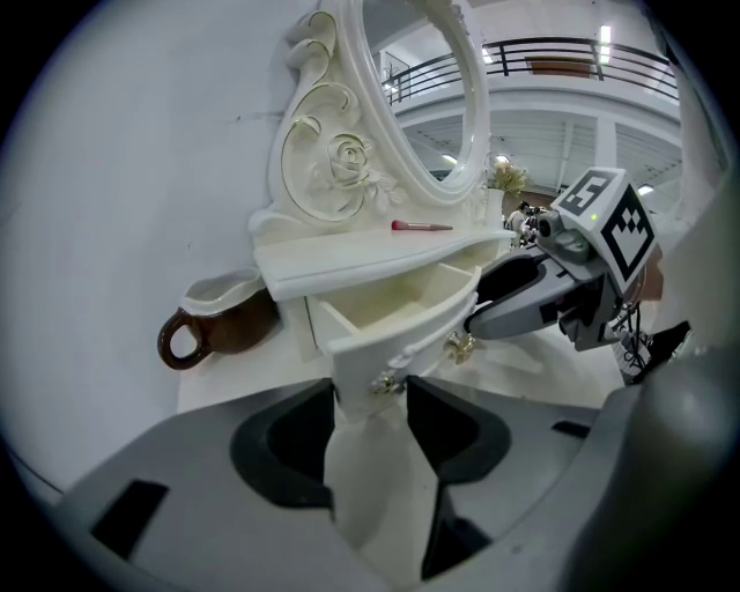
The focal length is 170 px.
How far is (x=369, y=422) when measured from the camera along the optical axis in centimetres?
10.7

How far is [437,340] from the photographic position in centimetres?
10.4

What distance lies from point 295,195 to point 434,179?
27.0 centimetres

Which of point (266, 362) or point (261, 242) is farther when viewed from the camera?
point (261, 242)

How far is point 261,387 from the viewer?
12.5 centimetres

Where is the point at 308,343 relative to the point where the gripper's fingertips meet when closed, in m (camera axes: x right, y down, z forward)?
(-0.064, -0.011, 0.035)

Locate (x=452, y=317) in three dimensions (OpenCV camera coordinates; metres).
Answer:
(0.054, 0.014, 0.110)

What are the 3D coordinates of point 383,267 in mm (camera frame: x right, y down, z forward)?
(8, -20, 122)

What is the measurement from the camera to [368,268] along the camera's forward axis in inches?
4.57

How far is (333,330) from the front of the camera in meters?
0.104

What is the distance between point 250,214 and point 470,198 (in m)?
0.540

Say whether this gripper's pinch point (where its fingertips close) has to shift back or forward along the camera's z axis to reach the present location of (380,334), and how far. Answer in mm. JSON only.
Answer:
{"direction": "back", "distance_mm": 30}

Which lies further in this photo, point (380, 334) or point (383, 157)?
point (383, 157)

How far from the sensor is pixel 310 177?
0.179m

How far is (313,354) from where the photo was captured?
15.3cm

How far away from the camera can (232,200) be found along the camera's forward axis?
0.158 meters

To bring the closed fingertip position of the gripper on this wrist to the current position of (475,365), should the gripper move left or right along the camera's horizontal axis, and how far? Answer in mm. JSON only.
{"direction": "right", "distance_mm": 94}

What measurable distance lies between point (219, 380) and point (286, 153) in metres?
0.241

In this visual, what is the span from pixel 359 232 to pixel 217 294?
0.204m

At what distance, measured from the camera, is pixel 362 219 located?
0.250 metres

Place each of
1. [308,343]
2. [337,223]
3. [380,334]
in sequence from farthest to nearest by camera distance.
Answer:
[337,223]
[308,343]
[380,334]

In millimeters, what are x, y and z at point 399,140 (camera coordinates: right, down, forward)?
(43, -239, 212)

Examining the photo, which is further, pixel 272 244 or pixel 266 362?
pixel 272 244

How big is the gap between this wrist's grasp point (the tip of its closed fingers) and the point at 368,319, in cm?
5.7

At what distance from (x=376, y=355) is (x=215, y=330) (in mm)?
151

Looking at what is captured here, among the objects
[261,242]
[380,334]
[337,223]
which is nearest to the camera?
[380,334]
